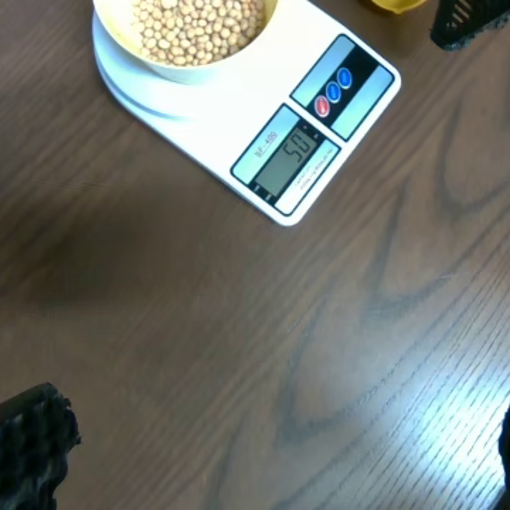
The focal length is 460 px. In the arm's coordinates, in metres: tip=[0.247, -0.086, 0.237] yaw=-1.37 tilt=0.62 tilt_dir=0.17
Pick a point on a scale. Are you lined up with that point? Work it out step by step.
Scale: at (269, 122)
Going straight down, the gripper lands at: (282, 357)
Offset right in the image ≈ -0.012 m
Offset up in the image ≈ 0.172 m
Image right, in the arm's axes = (cos(yaw), sin(yaw)) = (cos(-1.37), sin(-1.37)) = (0.199, -0.980)
Image up, in the arm's axes = (-sin(yaw), cos(yaw)) = (0.980, 0.199)
Move = offset right · image right + offset up · image up = -0.012 · (0.199, -0.980) + 0.172 · (0.980, 0.199) = (0.166, 0.046) m
Target = tip + move = (0.247, -0.086) + (0.166, 0.046) = (0.413, -0.040) m
Length of the move = √(0.166² + 0.046²) = 0.172 m
Lined up (within 0.02 m)? 0.172 ≥ 0.02, so no
